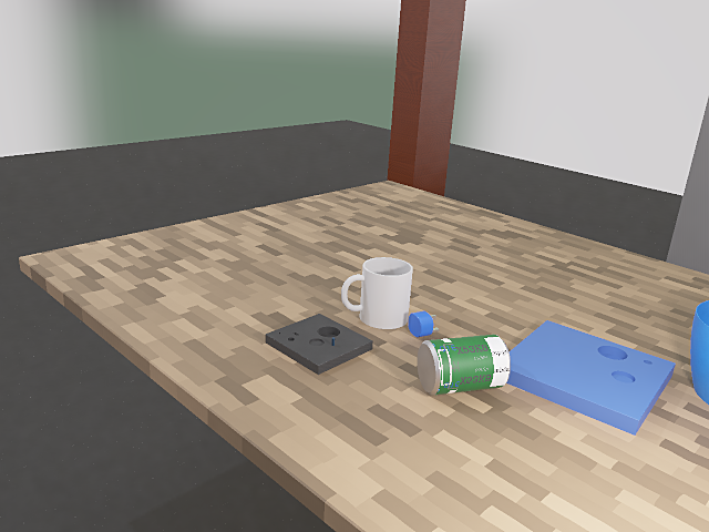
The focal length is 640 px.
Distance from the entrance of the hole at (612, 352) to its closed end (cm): 1.4 cm
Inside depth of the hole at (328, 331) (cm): 1.3 cm
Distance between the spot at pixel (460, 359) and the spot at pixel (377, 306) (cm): 22.3 cm
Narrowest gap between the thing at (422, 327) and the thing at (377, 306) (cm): 1.4 cm
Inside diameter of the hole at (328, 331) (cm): 3.5 cm
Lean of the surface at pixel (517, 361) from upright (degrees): 90 degrees
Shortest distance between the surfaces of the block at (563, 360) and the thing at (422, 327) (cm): 12.5 cm
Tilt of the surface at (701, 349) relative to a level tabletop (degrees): 82 degrees
